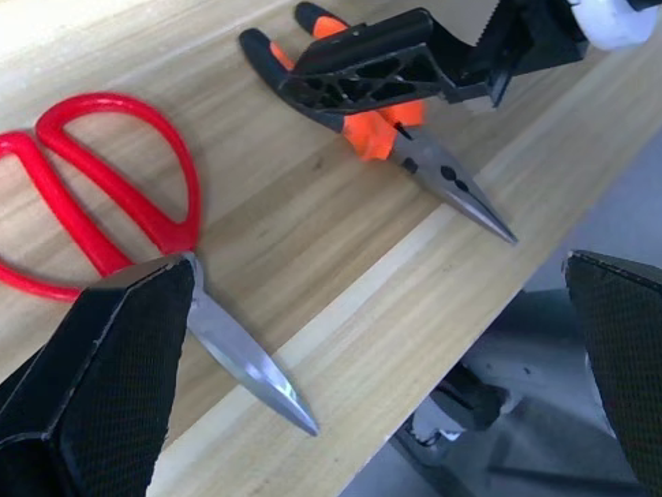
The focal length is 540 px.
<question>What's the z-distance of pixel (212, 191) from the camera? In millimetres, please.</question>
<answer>approx. 233 mm</answer>
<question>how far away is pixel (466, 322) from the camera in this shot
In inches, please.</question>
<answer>approx. 9.6 in</answer>
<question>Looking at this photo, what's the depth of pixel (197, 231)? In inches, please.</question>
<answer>approx. 8.5 in</answer>
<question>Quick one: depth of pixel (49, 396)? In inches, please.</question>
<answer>approx. 2.4 in</answer>
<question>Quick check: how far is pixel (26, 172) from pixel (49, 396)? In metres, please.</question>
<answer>approx. 0.186 m</answer>
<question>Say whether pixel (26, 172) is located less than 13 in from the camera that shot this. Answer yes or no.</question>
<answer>yes</answer>
